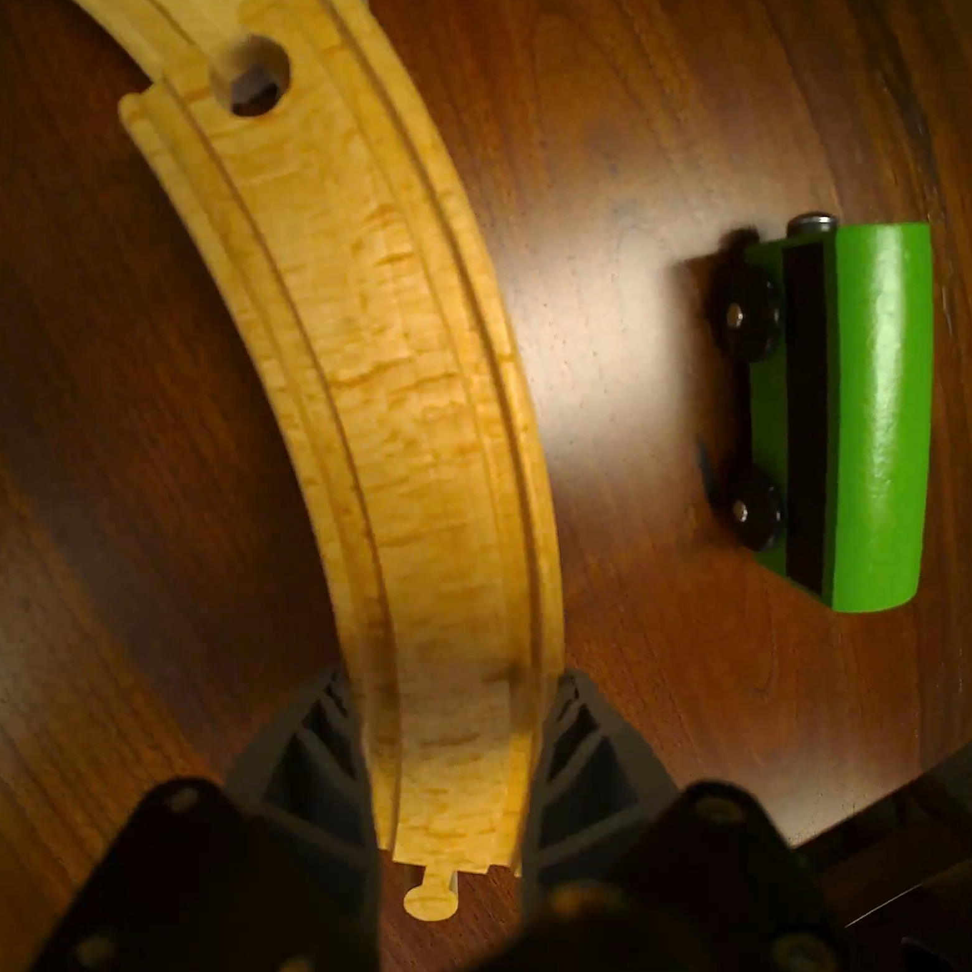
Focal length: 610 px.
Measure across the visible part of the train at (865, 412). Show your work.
True size ~ 3.5 cm
Edge pixels: (749, 411), (931, 414)
Apparent size = sqrt((931 - 749)**2 + (414 - 411)**2) = 182 px
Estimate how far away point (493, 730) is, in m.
0.117
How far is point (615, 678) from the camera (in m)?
0.152
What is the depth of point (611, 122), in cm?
11.4
